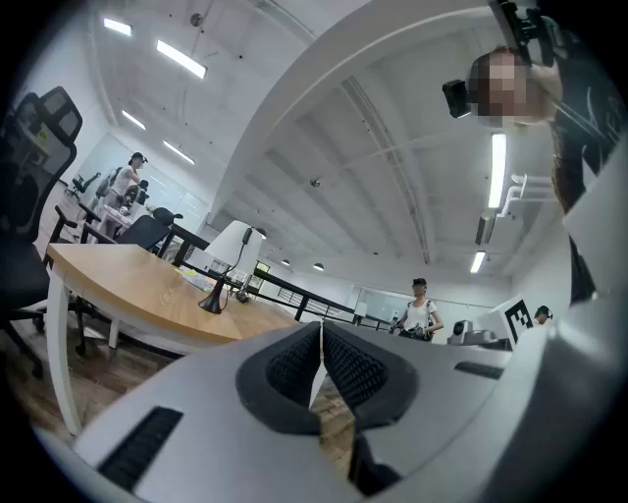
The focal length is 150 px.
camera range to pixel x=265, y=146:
10 feet.
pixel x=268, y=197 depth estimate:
15 feet.
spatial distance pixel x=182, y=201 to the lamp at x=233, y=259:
20 feet.
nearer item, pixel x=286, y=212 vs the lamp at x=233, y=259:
The lamp at x=233, y=259.
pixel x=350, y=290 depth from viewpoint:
19 feet.
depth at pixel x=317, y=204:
14 feet.
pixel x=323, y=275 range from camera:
22 feet.
